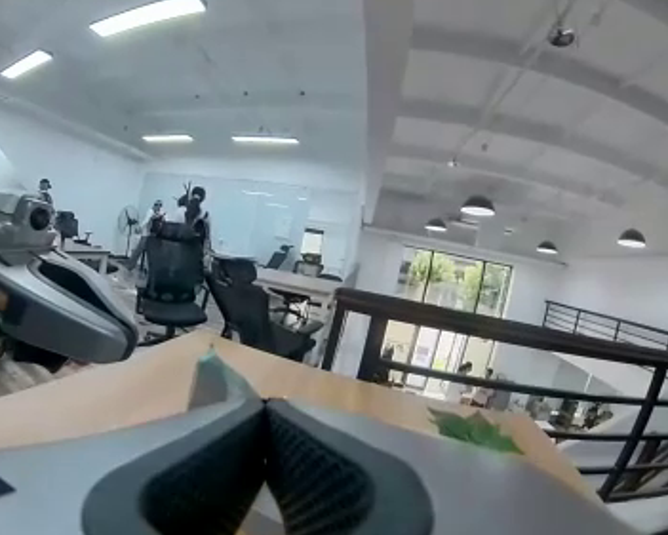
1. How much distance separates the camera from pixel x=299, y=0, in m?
2.445 metres
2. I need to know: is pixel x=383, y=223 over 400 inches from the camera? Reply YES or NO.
NO
